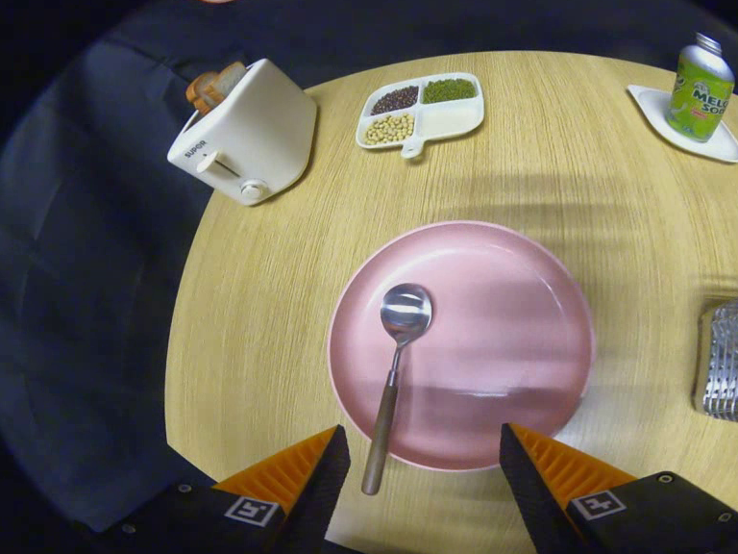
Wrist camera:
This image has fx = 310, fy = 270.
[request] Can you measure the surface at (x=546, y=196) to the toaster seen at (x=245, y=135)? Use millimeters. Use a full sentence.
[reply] The Euclidean distance from the surface at (x=546, y=196) to the toaster seen at (x=245, y=135) measures 321 millimeters.
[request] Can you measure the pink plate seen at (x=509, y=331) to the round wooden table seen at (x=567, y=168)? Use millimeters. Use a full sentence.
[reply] The Euclidean distance from the pink plate seen at (x=509, y=331) to the round wooden table seen at (x=567, y=168) measures 187 millimeters.
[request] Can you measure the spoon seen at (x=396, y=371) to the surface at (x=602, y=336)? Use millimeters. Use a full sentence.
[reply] The Euclidean distance from the spoon seen at (x=396, y=371) to the surface at (x=602, y=336) measures 166 millimeters.
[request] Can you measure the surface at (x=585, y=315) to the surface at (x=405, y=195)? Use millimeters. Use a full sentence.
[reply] The Euclidean distance from the surface at (x=585, y=315) to the surface at (x=405, y=195) measures 216 millimeters.
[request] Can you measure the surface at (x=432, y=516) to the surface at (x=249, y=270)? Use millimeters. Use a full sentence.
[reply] The Euclidean distance from the surface at (x=432, y=516) to the surface at (x=249, y=270) measures 381 millimeters.
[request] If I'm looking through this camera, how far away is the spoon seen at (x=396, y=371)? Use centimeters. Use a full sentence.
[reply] Looking through the camera, the spoon seen at (x=396, y=371) is about 23.2 centimeters away.
